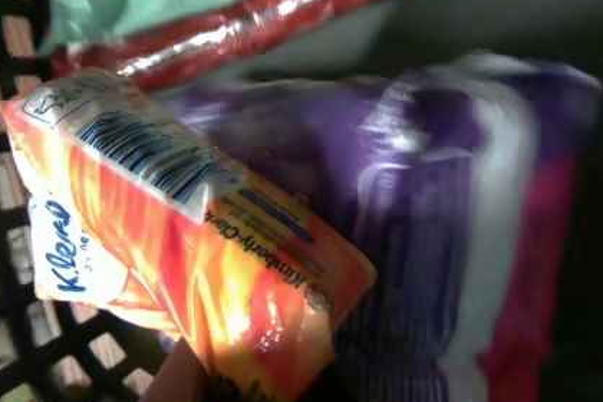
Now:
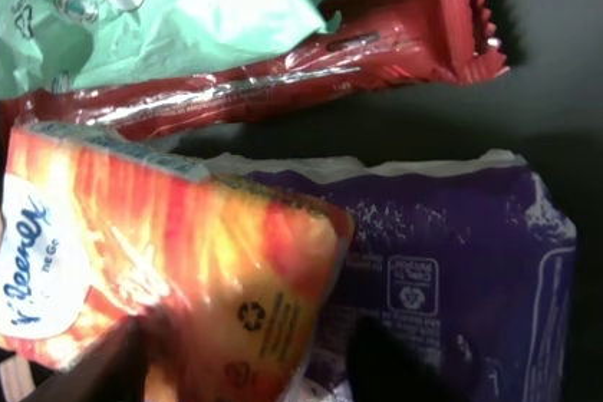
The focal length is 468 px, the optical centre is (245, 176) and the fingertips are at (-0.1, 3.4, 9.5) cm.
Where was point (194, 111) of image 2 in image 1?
[211, 49]
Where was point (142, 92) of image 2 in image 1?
[169, 37]
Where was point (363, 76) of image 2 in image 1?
out of view
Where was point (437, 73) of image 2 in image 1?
out of view
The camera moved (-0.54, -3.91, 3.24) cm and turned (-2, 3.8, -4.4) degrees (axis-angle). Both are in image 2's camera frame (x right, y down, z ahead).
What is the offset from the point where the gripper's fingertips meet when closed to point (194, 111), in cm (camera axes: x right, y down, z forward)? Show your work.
Match in image 1: (211, 49)
Lens distortion: small
Without the rotation = (211, 49) rotated by (2, -3.8, 4.4) degrees = (190, 27)
Shift in y = 27 - 111 = -84 px
Pixels from centre = 27 - 176 = -149 px
Depth = (focal length · move down - pixels from centre · move ahead) / shift = (468 · (-3.91) - (-149) · 3.24) / (-84) = (-1829.88 - (-482.76)) / (-84) = -1347.12 / (-84) = 16.0 cm
Right of the camera = (x - centre x) · depth / focal length = (194 - 245) · 16.0 / 468 = -1.7 cm
Down from the camera = (y - centre y) · depth / focal length = (111 - 176) · 16.0 / 468 = -2.2 cm
Offset = (right, down, depth) - fingertips = (-1.7, -2.2, 16.0) - (-0.1, 3.4, 9.5) = (-1.6, -5.6, 6.5) cm
Between the fingers? no
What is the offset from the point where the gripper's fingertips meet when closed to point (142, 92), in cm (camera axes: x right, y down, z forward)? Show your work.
Match in image 1: (169, 37)
Lens distortion: small
Without the rotation = (169, 37) rotated by (2, -3.8, 4.4) degrees = (148, 10)
Shift in y = 10 - 92 = -82 px
Pixels from centre = 10 - 176 = -166 px
Depth = (focal length · move down - pixels from centre · move ahead) / shift = (468 · (-3.91) - (-166) · 3.24) / (-82) = (-1829.88 - (-537.84)) / (-82) = -1292.04 / (-82) = 15.8 cm
Right of the camera = (x - centre x) · depth / focal length = (142 - 245) · 15.8 / 468 = -3.5 cm
Down from the camera = (y - centre y) · depth / focal length = (92 - 176) · 15.8 / 468 = -2.8 cm
Offset = (right, down, depth) - fingertips = (-3.5, -2.8, 15.8) - (-0.1, 3.4, 9.5) = (-3.4, -6.2, 6.3) cm
Between the fingers? no
